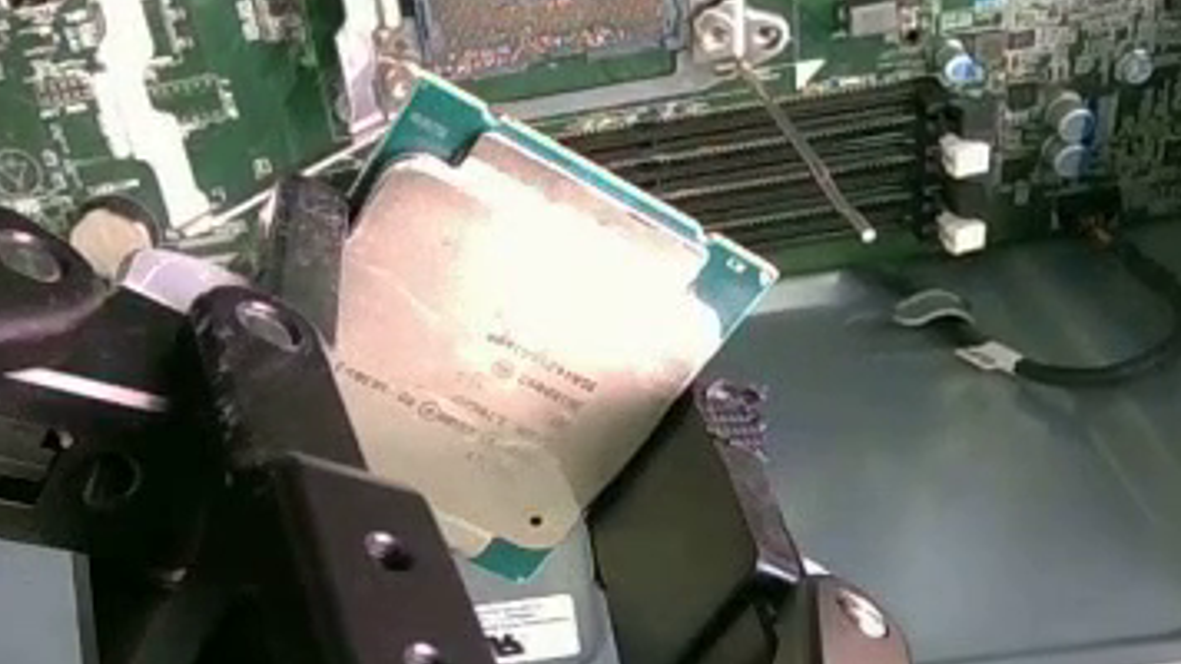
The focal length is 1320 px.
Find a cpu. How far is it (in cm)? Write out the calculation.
Pixel: (502, 333)
Edge pixels: (341, 252), (648, 425)
Span in pixels = sqrt((648 - 341)^2 + (425 - 252)^2) = 352 px
Actual span ≈ 4.0 cm
Depth = focal length * actual span / span in pixels = 1320 * 4.0 / 352 = 15.0 cm
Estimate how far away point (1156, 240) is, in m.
0.31
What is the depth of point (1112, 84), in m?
0.30
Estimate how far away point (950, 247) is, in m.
0.31
